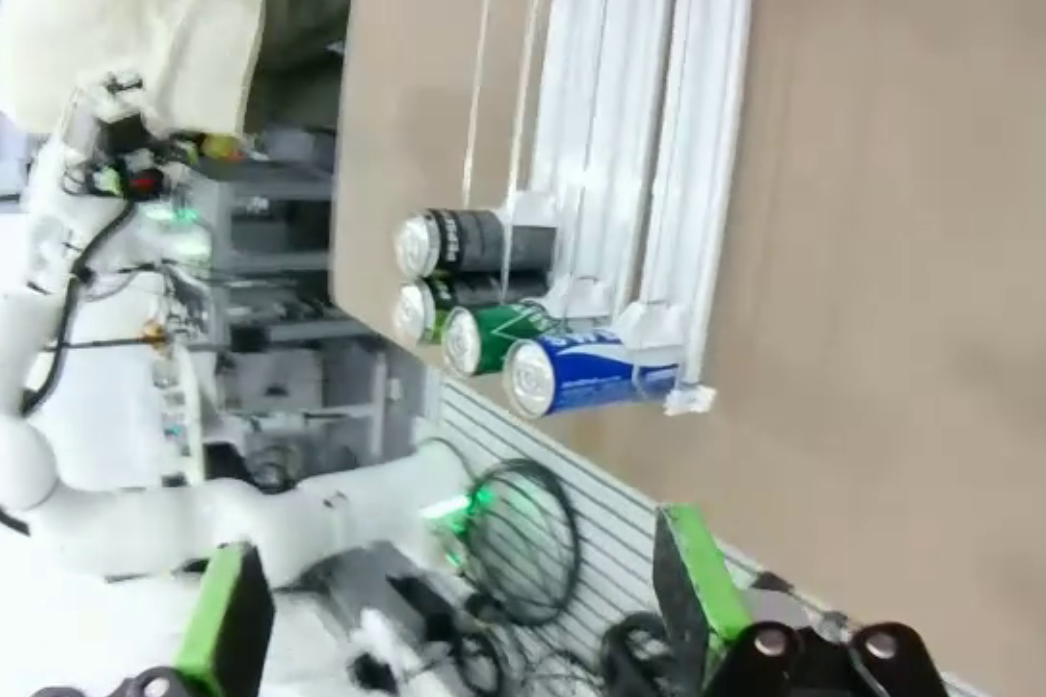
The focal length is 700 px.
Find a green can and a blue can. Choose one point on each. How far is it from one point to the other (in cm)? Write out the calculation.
Green can: at (480, 337), depth ≈ 50.0 cm
Blue can: at (561, 372), depth ≈ 44.2 cm
Offset across the image ≈ 5.8 cm
Depth offset = 50.0 − 44.2 = 5.8 cm
Distance = √(offset across the image² + depth offset²) = √(5.8² + 5.8²) = 8.2 cm
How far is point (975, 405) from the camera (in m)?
0.346
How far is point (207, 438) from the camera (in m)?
2.783
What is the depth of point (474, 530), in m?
1.029
